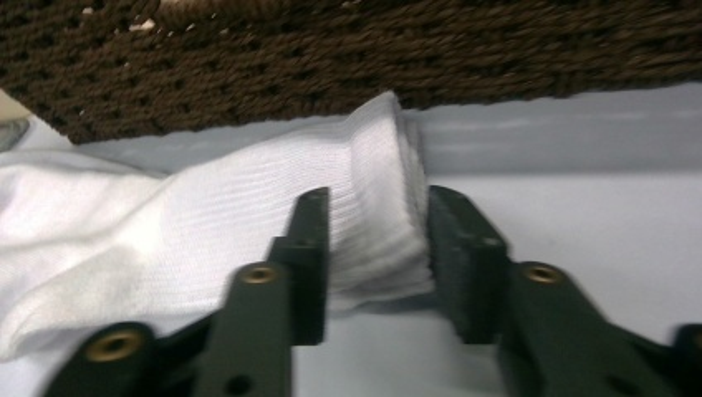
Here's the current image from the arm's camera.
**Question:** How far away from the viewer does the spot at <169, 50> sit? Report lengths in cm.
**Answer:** 16.4 cm

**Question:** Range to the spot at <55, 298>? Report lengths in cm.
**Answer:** 13.3 cm

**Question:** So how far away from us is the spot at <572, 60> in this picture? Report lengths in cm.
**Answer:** 11.9 cm

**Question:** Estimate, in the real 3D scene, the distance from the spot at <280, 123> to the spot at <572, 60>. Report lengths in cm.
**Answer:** 12.5 cm

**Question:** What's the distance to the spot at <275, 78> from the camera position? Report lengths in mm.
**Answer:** 161 mm

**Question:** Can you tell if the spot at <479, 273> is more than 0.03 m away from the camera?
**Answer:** Yes

